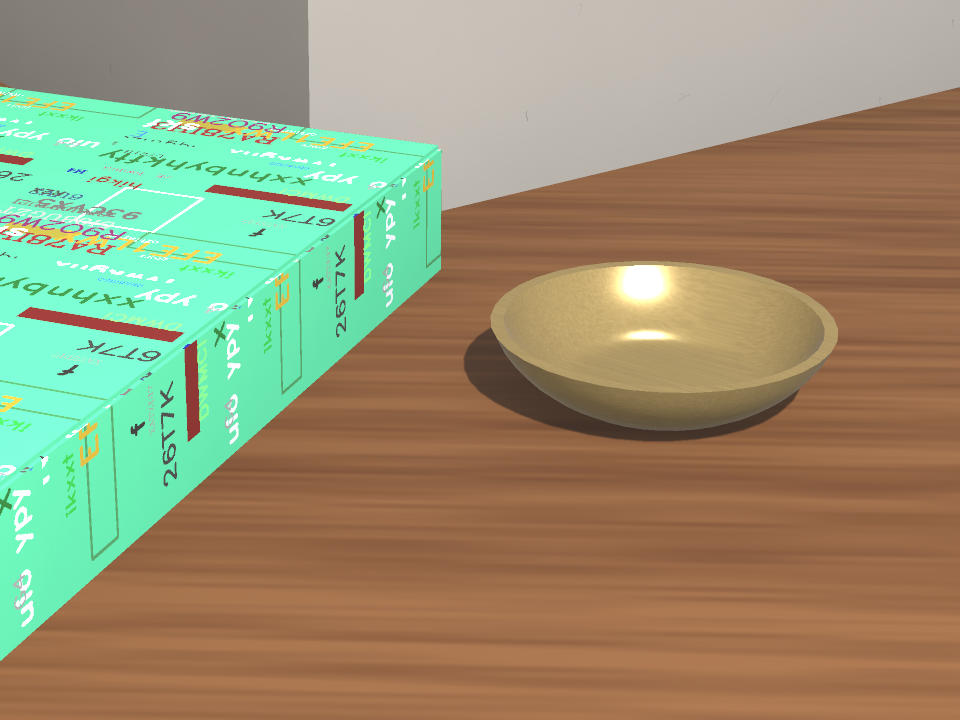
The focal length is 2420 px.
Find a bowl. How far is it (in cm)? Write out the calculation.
Location: (663, 341)
Edges: (501, 346), (834, 346)
Apparent span = 834 − 501 = 333 px
Real span ≈ 7.3 cm
Depth = focal length × real span ÷ apparent span = 2420 × 7.3 ÷ 333 = 53.1 cm
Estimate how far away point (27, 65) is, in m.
0.753
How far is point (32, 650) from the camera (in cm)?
44.2
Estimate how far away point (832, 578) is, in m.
0.472
